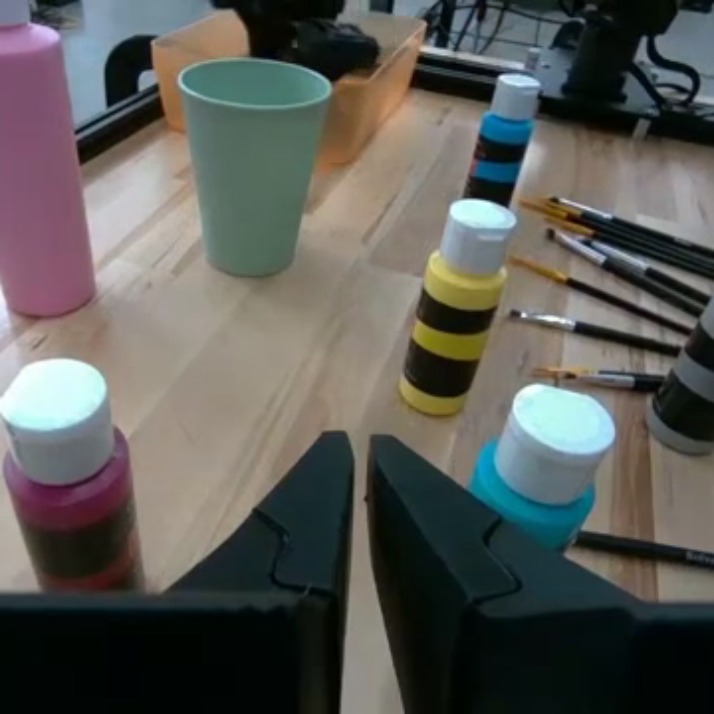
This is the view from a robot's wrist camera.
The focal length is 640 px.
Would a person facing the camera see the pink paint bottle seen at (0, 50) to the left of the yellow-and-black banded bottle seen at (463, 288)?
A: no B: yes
A
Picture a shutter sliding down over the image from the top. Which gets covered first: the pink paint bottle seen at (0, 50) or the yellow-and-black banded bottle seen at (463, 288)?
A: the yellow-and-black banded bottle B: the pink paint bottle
B
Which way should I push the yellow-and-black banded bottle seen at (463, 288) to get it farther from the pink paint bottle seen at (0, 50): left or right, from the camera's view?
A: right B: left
A
